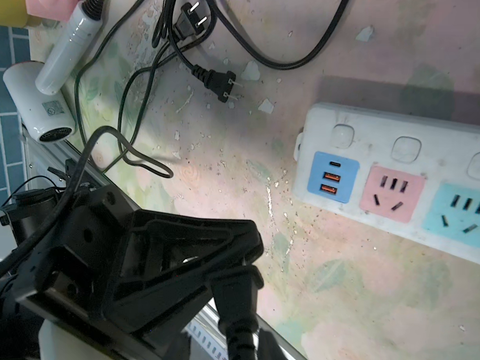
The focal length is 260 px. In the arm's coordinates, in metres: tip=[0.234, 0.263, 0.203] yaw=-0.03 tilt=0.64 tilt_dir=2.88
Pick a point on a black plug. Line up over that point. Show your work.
Black plug: pixel (237, 294)
Spot straight below the gripper: (246, 306)
Error right in the picture ≈ -0.006 m
Error up in the picture ≈ 0.002 m
Picture right, in the arm's axes = (cos(yaw), sin(yaw)) = (cos(-0.03), sin(-0.03)) = (1.000, -0.030)
Picture up, in the arm's axes = (-sin(yaw), cos(yaw)) = (0.030, 1.000)
Move = error right × picture right + error up × picture up = -0.006 × (1.000, -0.030) + 0.002 × (0.030, 1.000) = (-0.006, 0.002) m
Goal = tip + move = (0.234, 0.263) + (-0.006, 0.002) = (0.228, 0.265) m
Length of the move = √((-0.006)² + 0.002²) = 0.006 m
Lined up before moving (within 0.02 m)? 0.006 < 0.02, so yes
